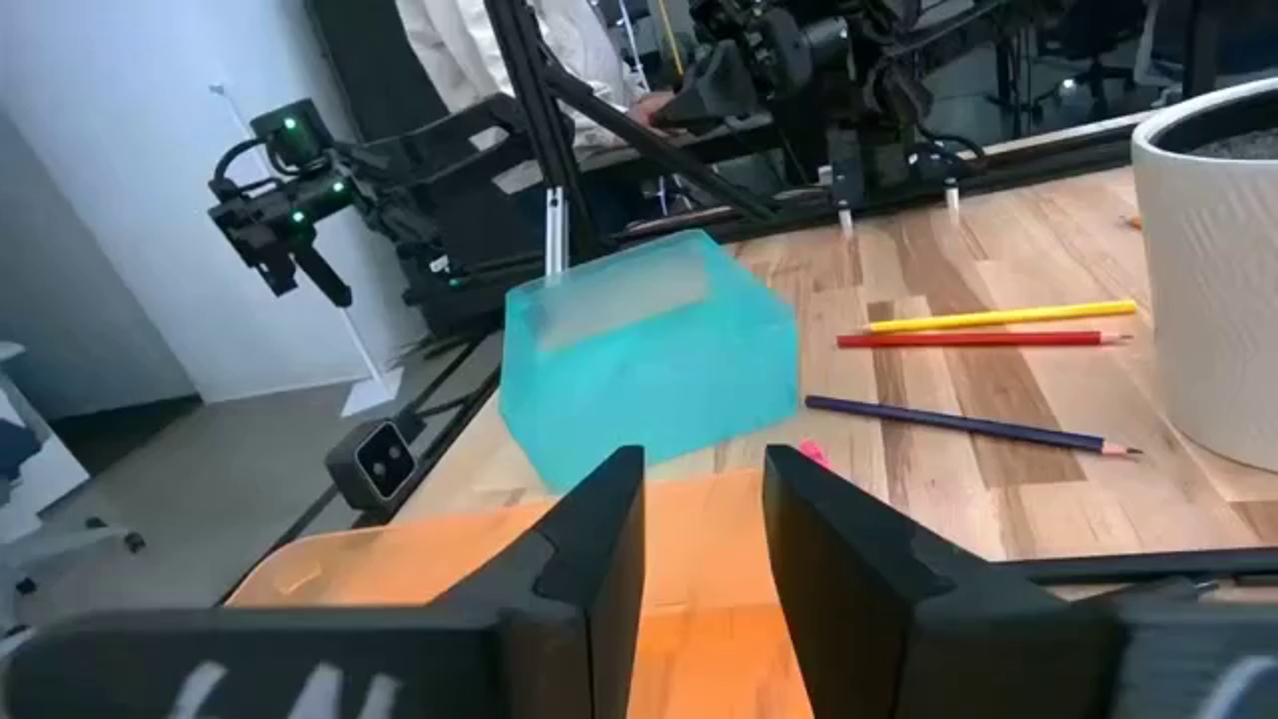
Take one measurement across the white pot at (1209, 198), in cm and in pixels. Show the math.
Physical span ~ 16.0 cm
Opposite edges: (1205, 96), (1205, 446)
Span in pixels = 446 - 96 = 350 px
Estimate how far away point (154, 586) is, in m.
2.109
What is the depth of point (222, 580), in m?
2.019
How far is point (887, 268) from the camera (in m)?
0.572
